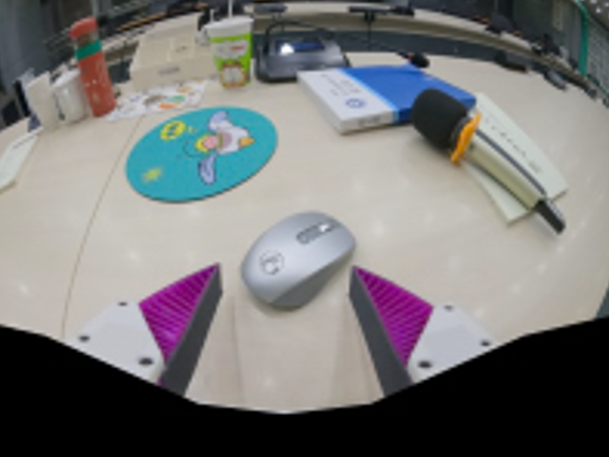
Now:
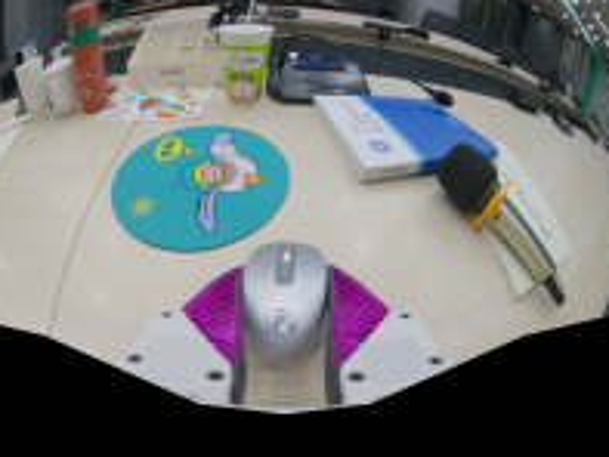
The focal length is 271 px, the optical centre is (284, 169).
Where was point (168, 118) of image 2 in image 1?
[170, 108]
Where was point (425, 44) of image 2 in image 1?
[409, 21]
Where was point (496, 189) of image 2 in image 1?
[465, 123]
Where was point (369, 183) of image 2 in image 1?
[349, 135]
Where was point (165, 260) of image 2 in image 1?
[173, 210]
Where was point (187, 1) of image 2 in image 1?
[176, 11]
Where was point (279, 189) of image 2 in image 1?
[268, 146]
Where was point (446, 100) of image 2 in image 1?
[422, 62]
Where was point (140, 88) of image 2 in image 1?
[143, 89]
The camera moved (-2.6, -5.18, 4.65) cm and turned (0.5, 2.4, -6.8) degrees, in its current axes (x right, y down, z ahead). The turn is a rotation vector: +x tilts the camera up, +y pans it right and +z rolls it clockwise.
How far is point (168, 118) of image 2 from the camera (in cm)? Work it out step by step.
Same point in image 1: (170, 108)
Lens distortion: too large to triangulate
Depth ≈ 41.3 cm
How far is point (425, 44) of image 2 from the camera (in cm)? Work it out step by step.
Same point in image 1: (409, 21)
Lens distortion: too large to triangulate
Depth ≈ 152.6 cm
